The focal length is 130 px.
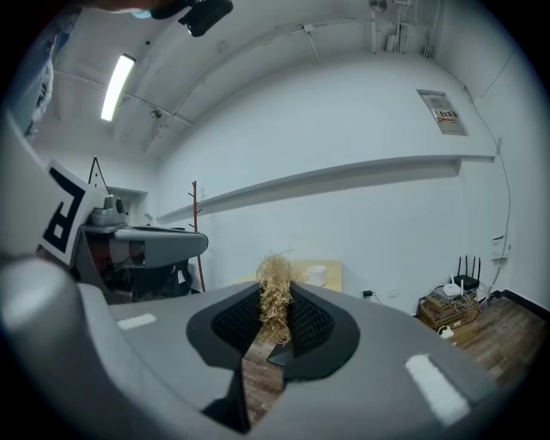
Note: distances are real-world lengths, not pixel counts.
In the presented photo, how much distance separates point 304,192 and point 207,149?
1470mm

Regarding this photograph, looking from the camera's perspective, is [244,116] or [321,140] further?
[244,116]

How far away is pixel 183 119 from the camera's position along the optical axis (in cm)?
166.2

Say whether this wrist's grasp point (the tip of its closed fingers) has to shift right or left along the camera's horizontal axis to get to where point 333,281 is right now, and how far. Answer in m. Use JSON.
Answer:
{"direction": "right", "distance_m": 0.314}

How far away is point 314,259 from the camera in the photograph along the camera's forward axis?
108.1 cm

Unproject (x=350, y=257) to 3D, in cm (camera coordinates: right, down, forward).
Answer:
(59.9, 32.9, 96.0)

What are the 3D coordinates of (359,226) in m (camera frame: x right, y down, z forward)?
(0.661, 0.071, 0.938)

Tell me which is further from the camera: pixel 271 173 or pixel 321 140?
pixel 271 173

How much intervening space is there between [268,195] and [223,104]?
1689 millimetres

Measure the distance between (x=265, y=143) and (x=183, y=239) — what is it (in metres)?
1.279

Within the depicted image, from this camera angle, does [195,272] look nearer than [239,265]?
No

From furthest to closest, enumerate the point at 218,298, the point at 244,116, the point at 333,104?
the point at 244,116, the point at 333,104, the point at 218,298

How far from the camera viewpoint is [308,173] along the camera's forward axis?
1.009 m

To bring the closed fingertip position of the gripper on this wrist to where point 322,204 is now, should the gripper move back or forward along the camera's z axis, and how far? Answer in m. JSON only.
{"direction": "forward", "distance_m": 0.962}

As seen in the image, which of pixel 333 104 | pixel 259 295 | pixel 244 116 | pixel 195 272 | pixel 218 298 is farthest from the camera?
pixel 195 272

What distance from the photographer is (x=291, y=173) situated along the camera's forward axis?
1036 mm

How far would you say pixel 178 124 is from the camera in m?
1.787

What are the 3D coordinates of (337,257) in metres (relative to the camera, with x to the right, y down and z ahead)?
(0.502, 0.335, 1.004)

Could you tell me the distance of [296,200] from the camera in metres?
1.167

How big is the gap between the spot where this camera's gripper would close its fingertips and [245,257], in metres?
1.388

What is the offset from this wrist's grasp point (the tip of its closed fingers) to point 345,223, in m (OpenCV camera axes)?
(0.566, -0.009, 0.878)

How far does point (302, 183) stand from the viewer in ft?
3.772

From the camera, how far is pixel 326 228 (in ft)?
3.442

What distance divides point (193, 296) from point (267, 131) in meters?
1.421

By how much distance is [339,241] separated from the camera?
1.003m

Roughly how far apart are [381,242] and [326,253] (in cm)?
45.6

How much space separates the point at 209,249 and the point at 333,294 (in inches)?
75.22
